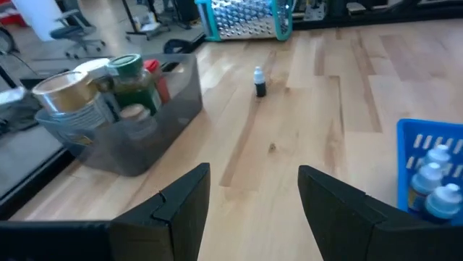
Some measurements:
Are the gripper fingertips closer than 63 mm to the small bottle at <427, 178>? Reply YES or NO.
NO
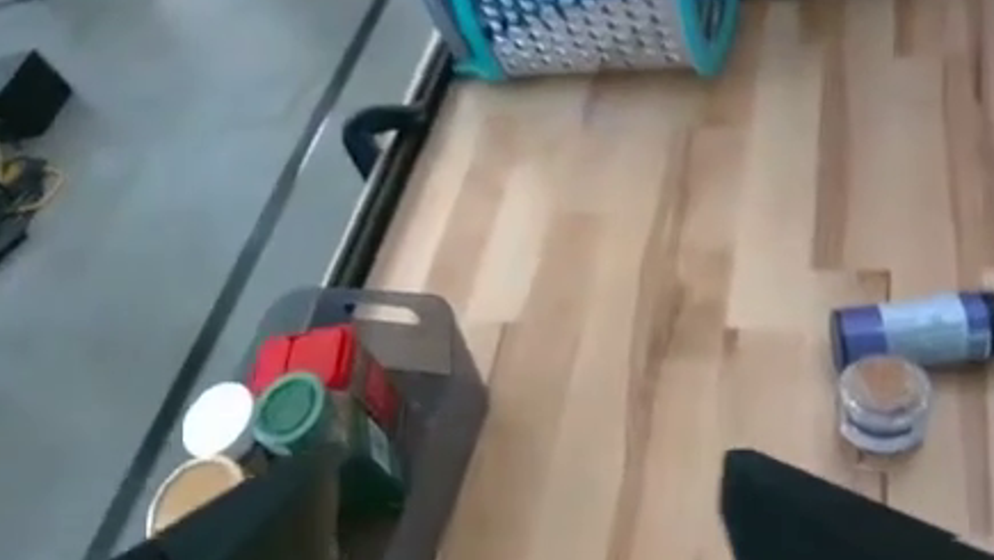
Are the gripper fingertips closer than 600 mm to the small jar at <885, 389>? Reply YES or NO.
YES
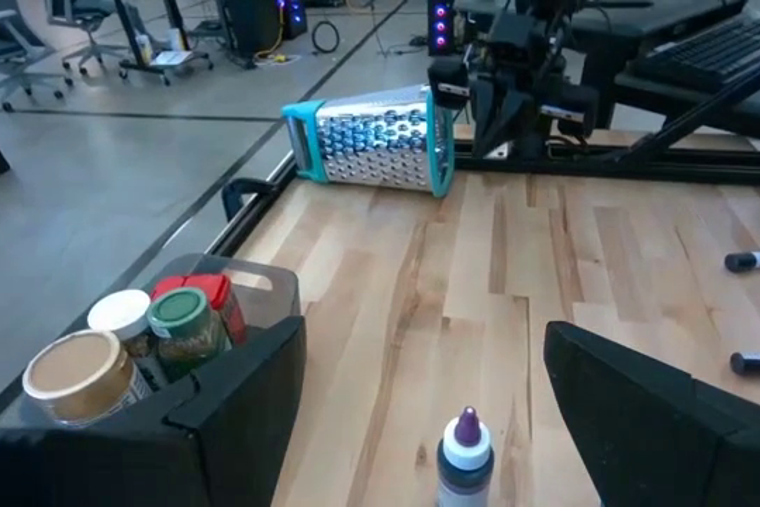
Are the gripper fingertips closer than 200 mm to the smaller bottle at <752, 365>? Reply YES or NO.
NO
